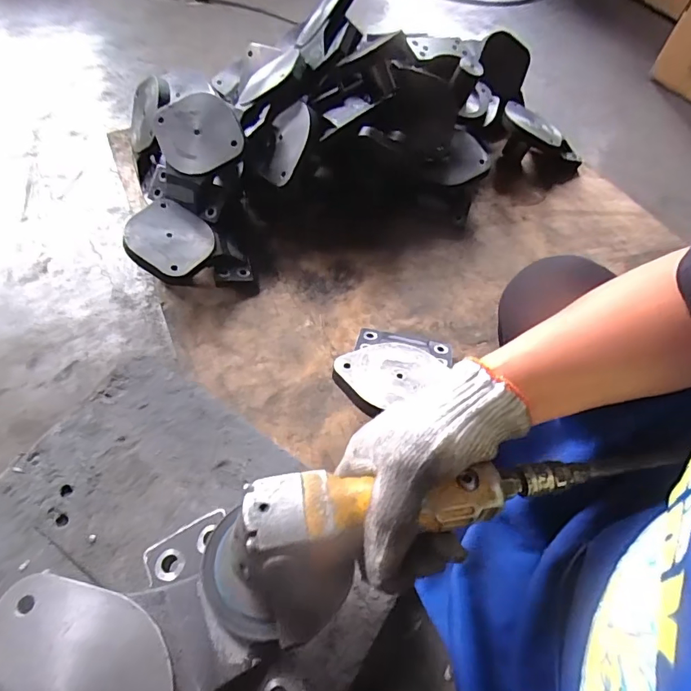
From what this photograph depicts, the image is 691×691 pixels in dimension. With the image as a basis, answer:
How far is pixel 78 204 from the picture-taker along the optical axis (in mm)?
1081

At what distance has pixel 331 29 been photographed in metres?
0.79

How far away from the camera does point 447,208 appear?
3.017ft

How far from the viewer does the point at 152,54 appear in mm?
1551

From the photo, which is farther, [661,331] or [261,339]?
[261,339]

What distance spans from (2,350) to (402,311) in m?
0.74

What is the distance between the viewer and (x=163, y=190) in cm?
77.6

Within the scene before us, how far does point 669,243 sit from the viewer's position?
0.91 metres

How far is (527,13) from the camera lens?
211.9 cm

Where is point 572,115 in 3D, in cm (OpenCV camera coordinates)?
(79.4, -80.3, 156.9)

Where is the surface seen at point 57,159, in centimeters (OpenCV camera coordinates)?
(-73.7, -47.7, 115.8)

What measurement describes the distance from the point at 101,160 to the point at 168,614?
1.21m

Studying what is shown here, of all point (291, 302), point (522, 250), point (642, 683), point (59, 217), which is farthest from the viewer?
point (59, 217)

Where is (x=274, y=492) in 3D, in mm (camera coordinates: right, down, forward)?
(-43, 88, 271)

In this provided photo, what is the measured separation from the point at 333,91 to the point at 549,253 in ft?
1.65

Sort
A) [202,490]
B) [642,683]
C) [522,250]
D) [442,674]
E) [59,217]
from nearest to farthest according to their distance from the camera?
[642,683] → [202,490] → [442,674] → [522,250] → [59,217]

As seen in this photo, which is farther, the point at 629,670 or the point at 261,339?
the point at 261,339

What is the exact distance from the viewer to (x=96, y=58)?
4.740 feet

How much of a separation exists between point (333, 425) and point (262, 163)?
1.537 ft

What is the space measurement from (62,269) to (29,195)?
0.925 feet

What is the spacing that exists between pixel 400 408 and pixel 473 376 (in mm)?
51

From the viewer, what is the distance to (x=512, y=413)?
287 mm

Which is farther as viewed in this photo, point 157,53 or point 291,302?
point 157,53
